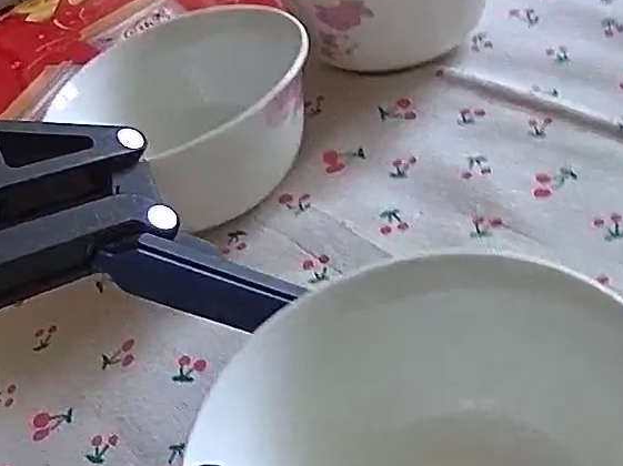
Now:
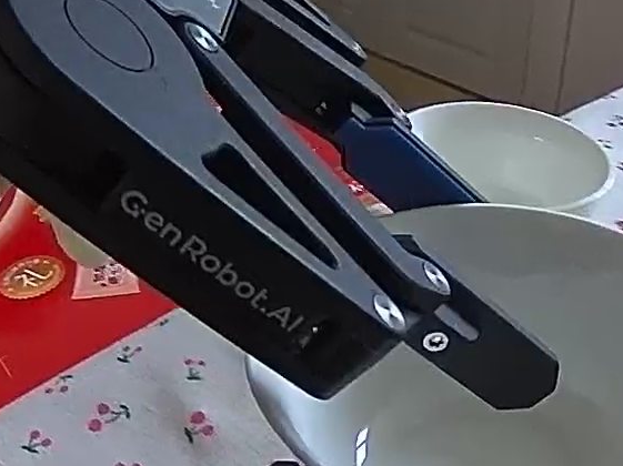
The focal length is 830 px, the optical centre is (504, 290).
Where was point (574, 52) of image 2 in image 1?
out of view
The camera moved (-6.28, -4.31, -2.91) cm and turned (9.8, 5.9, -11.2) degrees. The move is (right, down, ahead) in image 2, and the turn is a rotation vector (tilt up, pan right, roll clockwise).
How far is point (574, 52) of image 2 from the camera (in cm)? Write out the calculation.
Same point in image 1: out of view, so can't triangulate
Depth ≈ 143.2 cm
